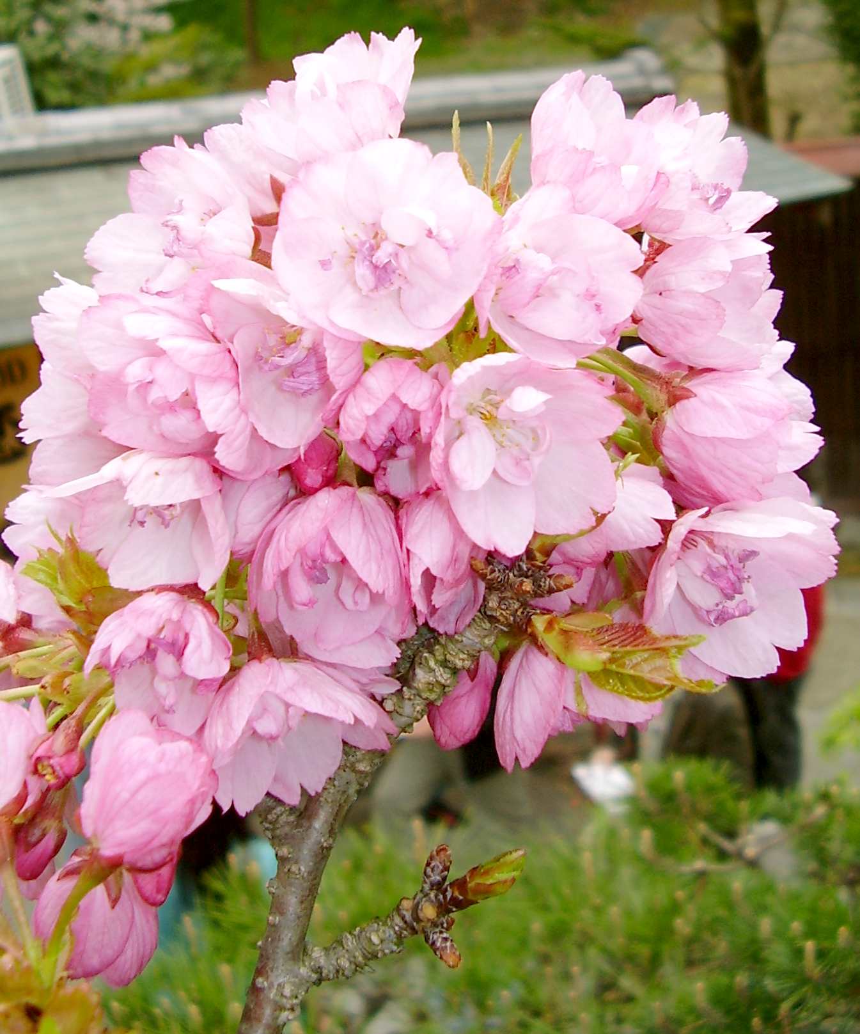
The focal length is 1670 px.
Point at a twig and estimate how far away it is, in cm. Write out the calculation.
Location: (408, 923)
Edge pixels: (282, 995), (524, 854)
Size in the image = √((524 − 282)² + (995 − 854)²) = 280 px
True size ≈ 5.8 cm
Distance from the camera = focal length × true size ÷ size in the image = 1670 × 5.8 ÷ 280 = 34.6 cm
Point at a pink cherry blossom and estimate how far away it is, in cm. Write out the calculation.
Location: (383, 243)
Edge pixels: (272, 253), (497, 233)
Size in the image = √((497 − 272)² + (253 − 233)²) = 226 px
True size ≈ 4.1 cm
Distance from the camera = focal length × true size ÷ size in the image = 1670 × 4.1 ÷ 226 = 30.3 cm
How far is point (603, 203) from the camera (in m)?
0.311
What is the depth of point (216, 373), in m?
0.299
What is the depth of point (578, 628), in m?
0.316
